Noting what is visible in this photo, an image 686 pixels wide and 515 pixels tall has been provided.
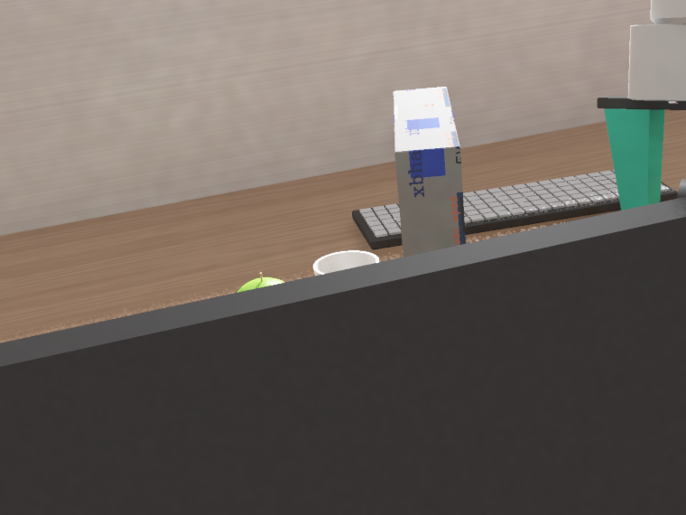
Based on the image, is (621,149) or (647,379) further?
(621,149)

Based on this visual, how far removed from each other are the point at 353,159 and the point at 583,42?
44.2 cm

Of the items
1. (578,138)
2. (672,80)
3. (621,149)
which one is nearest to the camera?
(672,80)

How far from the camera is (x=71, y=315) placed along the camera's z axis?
132.2 centimetres

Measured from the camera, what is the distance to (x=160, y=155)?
1.664m

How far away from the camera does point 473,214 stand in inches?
57.70

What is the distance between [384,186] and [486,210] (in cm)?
24.1

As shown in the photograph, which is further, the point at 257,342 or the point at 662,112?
the point at 662,112

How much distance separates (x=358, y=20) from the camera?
5.542 feet

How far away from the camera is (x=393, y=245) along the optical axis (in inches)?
56.22

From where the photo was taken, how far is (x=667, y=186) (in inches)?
59.14

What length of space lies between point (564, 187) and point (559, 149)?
9.53 inches

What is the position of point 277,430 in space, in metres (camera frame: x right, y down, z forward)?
(-0.025, 0.065, 0.409)

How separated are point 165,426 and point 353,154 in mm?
1388

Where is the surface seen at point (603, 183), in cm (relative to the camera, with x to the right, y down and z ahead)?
(36.9, -10.4, 153.0)

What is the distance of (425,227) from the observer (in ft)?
2.814

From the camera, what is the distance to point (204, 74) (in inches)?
64.70

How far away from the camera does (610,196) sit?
1479mm

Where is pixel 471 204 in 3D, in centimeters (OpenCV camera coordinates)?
(18.0, -7.4, 151.2)

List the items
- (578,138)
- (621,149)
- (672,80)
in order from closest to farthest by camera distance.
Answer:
(672,80), (621,149), (578,138)

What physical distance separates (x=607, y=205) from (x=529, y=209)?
10.8 cm

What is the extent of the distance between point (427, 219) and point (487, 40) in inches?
38.68

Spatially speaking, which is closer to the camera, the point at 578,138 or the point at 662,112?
the point at 662,112
